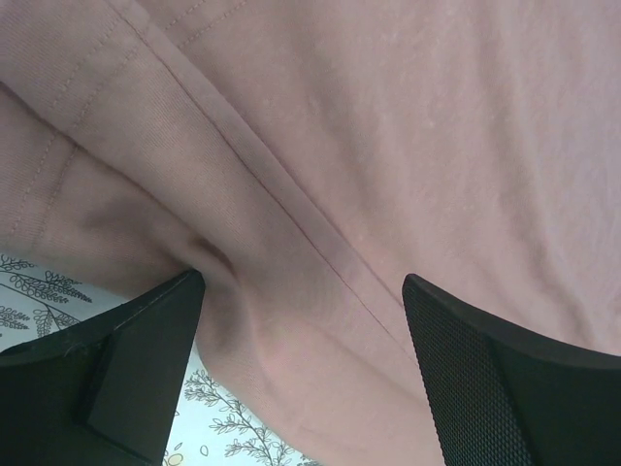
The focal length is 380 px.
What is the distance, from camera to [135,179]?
0.127 meters

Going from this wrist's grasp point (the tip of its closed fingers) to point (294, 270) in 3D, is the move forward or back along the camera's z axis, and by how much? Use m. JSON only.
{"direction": "forward", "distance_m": 0.023}

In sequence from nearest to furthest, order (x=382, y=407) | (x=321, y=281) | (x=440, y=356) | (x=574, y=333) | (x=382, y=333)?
(x=440, y=356)
(x=321, y=281)
(x=382, y=333)
(x=382, y=407)
(x=574, y=333)

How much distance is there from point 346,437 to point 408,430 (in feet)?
0.188

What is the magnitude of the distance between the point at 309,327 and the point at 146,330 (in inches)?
4.04

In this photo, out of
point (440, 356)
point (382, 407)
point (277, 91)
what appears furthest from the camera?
point (382, 407)

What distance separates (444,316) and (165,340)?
8.1 cm

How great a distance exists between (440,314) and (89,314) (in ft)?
0.399

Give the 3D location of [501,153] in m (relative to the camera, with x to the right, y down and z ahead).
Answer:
(0.106, -0.044, 0.203)

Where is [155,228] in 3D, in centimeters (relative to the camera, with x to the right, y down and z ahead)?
(-5.3, -0.3, 13.7)

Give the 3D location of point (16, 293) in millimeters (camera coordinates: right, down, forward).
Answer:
(-96, 19, 126)

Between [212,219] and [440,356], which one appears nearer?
[440,356]

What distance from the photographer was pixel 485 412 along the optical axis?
0.266ft

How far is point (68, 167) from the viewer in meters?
0.117

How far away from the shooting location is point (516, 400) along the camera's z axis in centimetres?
6.9

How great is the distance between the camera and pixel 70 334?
85 mm

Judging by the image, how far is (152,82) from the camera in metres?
0.119

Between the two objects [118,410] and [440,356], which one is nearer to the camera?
[118,410]

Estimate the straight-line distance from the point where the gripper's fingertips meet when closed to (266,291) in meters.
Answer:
0.026

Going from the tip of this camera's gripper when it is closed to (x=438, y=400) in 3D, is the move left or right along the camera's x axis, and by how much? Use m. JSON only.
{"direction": "right", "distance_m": 0.041}

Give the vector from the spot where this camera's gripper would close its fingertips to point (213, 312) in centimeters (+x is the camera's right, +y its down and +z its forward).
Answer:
(-3.6, 1.4, 1.2)

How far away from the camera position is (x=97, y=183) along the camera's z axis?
122mm

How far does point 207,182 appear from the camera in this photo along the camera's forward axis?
13.9 centimetres

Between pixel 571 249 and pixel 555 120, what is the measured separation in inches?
4.40

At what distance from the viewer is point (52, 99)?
0.109 m

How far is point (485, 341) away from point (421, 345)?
0.145 ft

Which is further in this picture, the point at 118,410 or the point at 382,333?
the point at 382,333
